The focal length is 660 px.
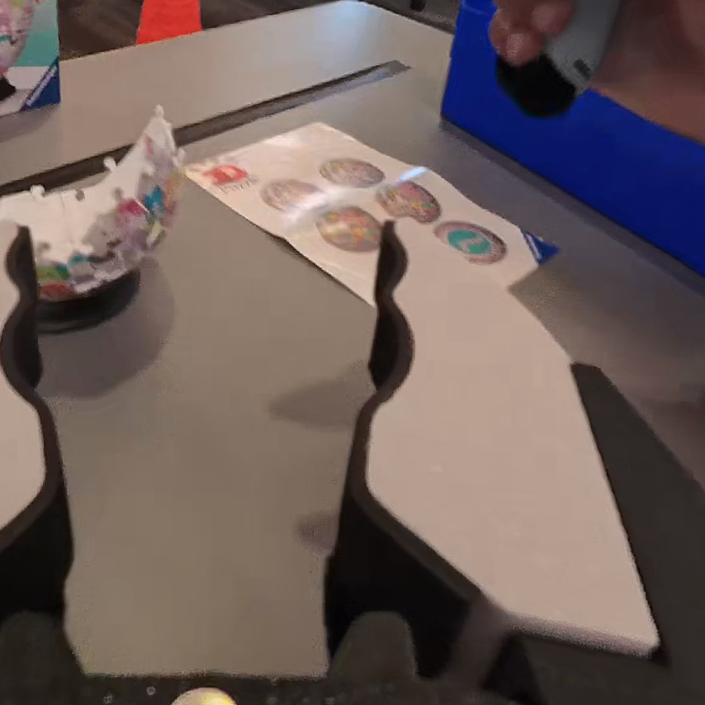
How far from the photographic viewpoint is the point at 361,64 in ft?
2.10

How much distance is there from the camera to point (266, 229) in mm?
404

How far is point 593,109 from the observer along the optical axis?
0.47 meters

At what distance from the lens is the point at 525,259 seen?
442mm

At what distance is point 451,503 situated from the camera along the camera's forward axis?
77mm

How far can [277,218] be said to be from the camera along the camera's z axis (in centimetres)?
41.6

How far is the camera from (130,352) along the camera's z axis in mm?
309

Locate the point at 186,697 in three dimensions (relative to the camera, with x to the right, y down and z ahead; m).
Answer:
(-0.013, 0.026, 0.053)

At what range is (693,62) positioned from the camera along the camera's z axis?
271 millimetres

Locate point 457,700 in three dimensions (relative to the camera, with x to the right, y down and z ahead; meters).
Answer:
(0.007, 0.026, 0.058)

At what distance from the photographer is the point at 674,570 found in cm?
7.5
